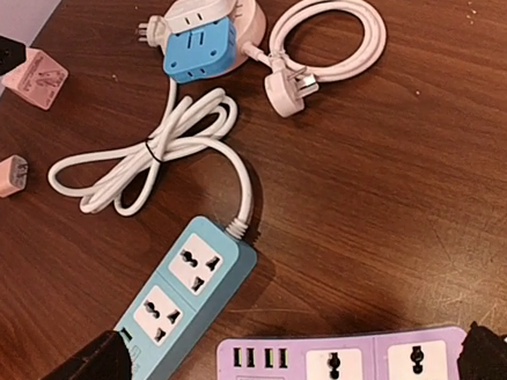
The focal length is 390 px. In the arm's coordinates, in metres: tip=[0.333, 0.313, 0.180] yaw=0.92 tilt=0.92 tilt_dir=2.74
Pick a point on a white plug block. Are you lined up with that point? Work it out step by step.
White plug block: at (333, 371)
Going straight down, the gripper lands at: (370, 342)
Offset right in the picture ~ -0.022 m
Offset up in the picture ~ -0.017 m
Picture right, in the arm's axes = (cos(yaw), sin(yaw)) = (cos(0.92), sin(0.92)) = (0.606, 0.796)
Picture up, in the arm's axes = (-sin(yaw), cos(yaw)) = (-0.796, 0.606)
Move = offset right * picture right + offset up * picture up = -0.022 * (0.606, 0.796) + (-0.017) * (-0.796, 0.606) = (0.000, -0.028) m
Goal = tip + move = (0.333, 0.313) + (0.000, -0.028) = (0.333, 0.285) m
Length of the move = sqrt(0.000**2 + (-0.028)**2) = 0.028 m
Lined up (within 0.02 m)? 0.028 >= 0.02, so no
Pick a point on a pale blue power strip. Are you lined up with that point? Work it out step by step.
Pale blue power strip: at (207, 264)
Going straight down, the gripper lands at: (370, 342)
Offset right in the picture ~ -0.110 m
Offset up in the picture ~ 0.056 m
Picture right, in the arm's axes = (cos(yaw), sin(yaw)) = (cos(0.92), sin(0.92)) = (0.606, 0.796)
Picture up, in the arm's axes = (-sin(yaw), cos(yaw)) = (-0.796, 0.606)
Move = offset right * picture right + offset up * picture up = -0.110 * (0.606, 0.796) + 0.056 * (-0.796, 0.606) = (-0.111, -0.054) m
Goal = tip + move = (0.333, 0.313) + (-0.111, -0.054) = (0.222, 0.259) m
Length of the move = sqrt((-0.111)**2 + (-0.054)**2) = 0.123 m
Lined up (within 0.02 m)? 0.123 >= 0.02, so no
